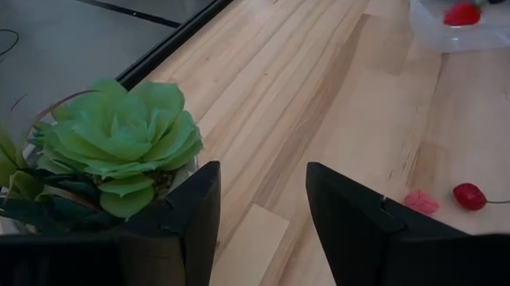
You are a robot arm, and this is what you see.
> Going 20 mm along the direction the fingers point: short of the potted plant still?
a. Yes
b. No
a
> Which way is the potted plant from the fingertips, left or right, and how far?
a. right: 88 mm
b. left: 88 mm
b
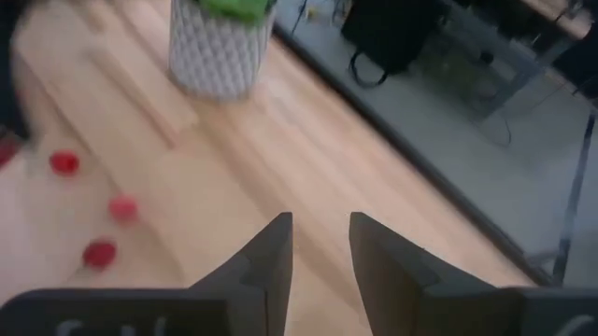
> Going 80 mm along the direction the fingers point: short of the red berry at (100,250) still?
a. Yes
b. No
a
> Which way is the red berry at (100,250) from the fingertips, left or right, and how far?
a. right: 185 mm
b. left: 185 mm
b
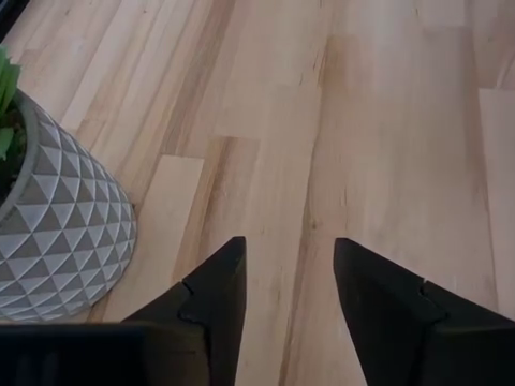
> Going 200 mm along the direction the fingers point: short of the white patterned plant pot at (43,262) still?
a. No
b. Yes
a
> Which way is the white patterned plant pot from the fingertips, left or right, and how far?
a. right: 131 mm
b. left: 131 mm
b
